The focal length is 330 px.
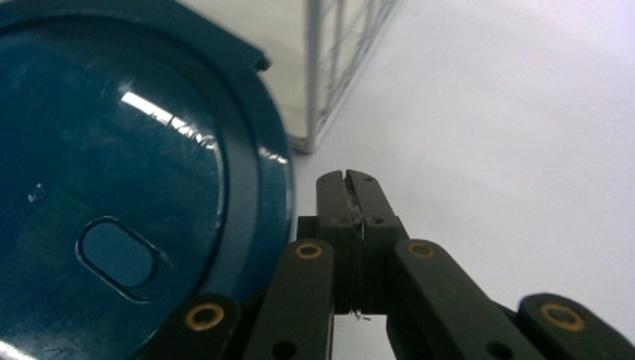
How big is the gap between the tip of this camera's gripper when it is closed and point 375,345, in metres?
0.08

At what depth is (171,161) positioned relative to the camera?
0.10 m

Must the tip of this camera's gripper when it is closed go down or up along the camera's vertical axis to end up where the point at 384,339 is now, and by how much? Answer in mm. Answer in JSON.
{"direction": "down", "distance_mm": 68}

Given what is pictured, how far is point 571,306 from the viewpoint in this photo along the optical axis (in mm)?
57

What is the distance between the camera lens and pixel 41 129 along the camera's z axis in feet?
0.33

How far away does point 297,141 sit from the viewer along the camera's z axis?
16.2 centimetres

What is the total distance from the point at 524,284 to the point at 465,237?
35 millimetres

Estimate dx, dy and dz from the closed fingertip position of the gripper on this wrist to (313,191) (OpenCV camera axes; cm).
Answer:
(-1.0, -0.1, 5.5)

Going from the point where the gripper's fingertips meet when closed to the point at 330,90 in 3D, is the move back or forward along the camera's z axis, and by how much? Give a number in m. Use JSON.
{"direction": "forward", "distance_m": 0.052}

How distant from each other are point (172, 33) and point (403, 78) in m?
0.12

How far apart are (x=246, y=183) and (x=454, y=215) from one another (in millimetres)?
114

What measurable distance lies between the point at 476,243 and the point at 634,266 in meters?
0.08

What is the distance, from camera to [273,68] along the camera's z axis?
169mm

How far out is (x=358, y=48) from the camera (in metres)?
0.17

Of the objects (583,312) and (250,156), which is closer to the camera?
(583,312)

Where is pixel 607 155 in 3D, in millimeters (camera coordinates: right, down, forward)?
(156, -13, 174)

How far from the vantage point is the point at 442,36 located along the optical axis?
191mm

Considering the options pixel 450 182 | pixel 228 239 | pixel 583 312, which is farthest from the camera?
pixel 450 182

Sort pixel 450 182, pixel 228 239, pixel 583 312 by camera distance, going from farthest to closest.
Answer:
pixel 450 182 → pixel 228 239 → pixel 583 312

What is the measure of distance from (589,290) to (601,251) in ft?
0.07

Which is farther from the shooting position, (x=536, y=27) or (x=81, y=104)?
(x=536, y=27)

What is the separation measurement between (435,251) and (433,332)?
21 millimetres

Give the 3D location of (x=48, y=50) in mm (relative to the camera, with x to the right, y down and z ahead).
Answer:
(-87, -42, 105)

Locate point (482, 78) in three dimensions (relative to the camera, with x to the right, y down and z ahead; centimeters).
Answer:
(9.4, -5.7, 18.4)

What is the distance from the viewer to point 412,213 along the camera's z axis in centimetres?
16.5

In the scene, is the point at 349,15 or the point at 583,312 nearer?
the point at 583,312

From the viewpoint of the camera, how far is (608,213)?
0.546 ft
